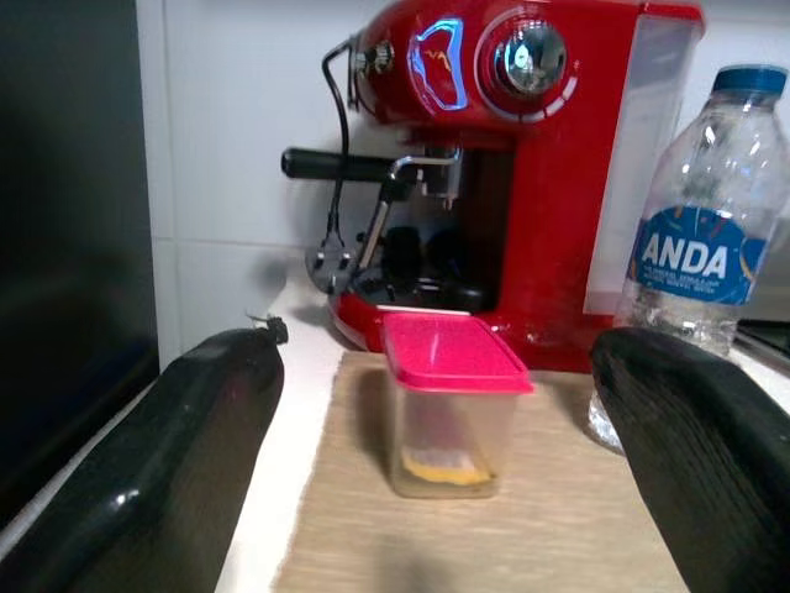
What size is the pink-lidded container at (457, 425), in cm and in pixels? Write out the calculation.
Real span ≈ 9.9 cm
Endpoints: (457, 315), (457, 497)
Apparent span = 497 − 315 = 182 px
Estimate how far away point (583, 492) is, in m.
0.254
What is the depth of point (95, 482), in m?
0.057
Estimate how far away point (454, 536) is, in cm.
22.2
